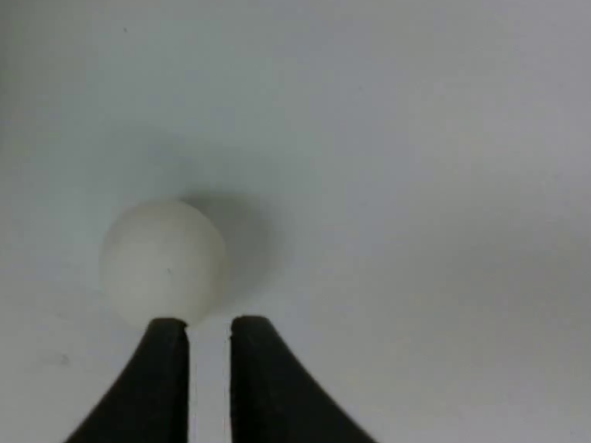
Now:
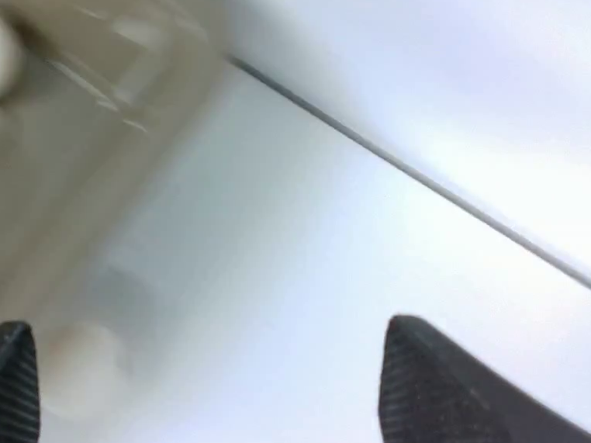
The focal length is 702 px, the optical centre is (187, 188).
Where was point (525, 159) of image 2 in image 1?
out of view
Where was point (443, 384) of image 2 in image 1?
on the gripper
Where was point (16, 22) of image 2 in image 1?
out of view
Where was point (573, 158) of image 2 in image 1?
out of view
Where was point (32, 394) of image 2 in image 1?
on the gripper
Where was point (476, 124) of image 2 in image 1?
out of view
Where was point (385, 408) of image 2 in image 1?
on the gripper
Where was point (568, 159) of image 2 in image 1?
out of view
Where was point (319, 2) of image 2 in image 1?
out of view
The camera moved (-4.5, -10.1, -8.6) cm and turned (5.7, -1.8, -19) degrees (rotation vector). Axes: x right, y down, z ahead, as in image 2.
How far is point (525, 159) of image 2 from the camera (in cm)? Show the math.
Match in image 1: out of view, so can't triangulate
Depth by eye ≈ 29.1 cm
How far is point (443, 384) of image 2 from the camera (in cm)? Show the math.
Match in image 1: it moves with the camera, so can't triangulate
Depth by eye ≈ 9.3 cm
